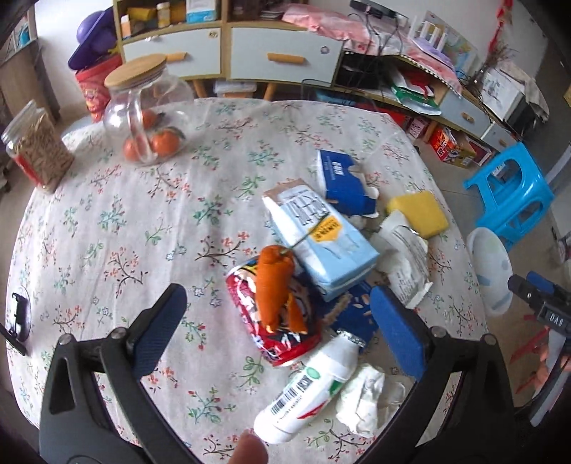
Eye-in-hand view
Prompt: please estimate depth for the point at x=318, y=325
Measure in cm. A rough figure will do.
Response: 16 cm

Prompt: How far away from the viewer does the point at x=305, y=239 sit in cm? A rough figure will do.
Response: 18 cm

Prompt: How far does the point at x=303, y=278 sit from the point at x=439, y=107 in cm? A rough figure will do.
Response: 109 cm

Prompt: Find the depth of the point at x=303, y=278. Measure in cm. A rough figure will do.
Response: 18 cm

